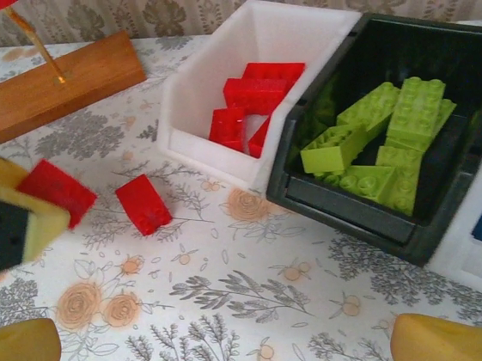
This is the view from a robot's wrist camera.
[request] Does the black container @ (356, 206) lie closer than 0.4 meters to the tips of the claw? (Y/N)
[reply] Y
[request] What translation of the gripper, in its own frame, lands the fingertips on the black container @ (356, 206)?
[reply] right: 0.093 meters, down: 0.026 meters, forward: 0.138 meters
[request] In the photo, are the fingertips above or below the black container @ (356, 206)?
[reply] below
